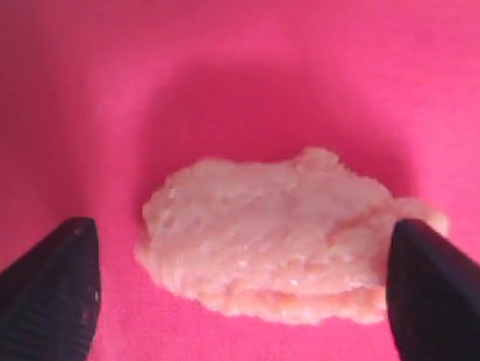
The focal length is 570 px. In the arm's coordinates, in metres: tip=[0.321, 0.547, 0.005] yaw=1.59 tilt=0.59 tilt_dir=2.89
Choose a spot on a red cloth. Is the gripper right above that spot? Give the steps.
Red cloth: pixel (66, 54)
Spot straight below the gripper: (239, 253)
Gap right in the picture: about -0.040 m
Gap up in the picture: about 0.046 m
Picture right, in the arm's axes = (cos(yaw), sin(yaw)) = (cos(1.59), sin(1.59)) = (-0.019, 1.000)
Picture up, in the arm's axes = (-sin(yaw), cos(yaw)) = (-1.000, -0.019)
Move = gap right * picture right + gap up * picture up = -0.040 * (-0.019, 1.000) + 0.046 * (-1.000, -0.019) = (-0.045, -0.041) m
Goal = tip + move = (0.321, 0.547) + (-0.045, -0.041) = (0.276, 0.506) m
Distance to move = sqrt((-0.045)^2 + (-0.041)^2) = 0.061 m
Lined up (within 0.02 m)? 0.061 >= 0.02, so no
